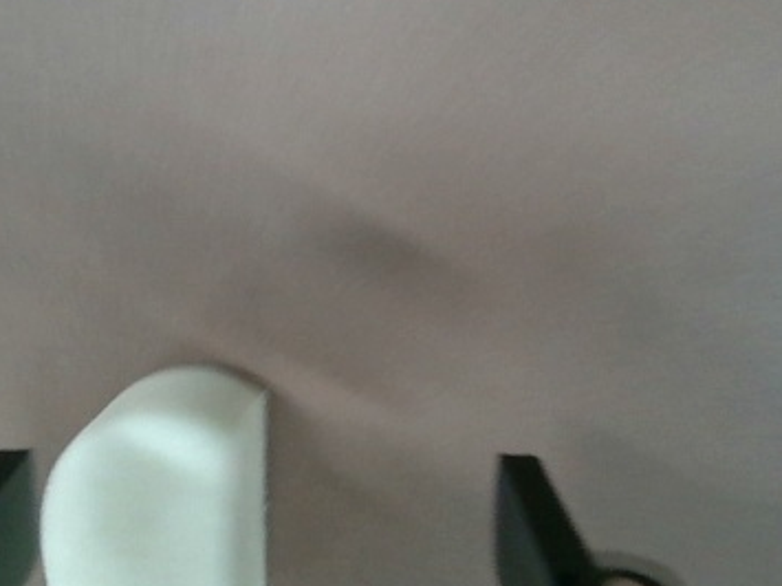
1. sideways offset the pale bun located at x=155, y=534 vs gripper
2.1 cm to the left.
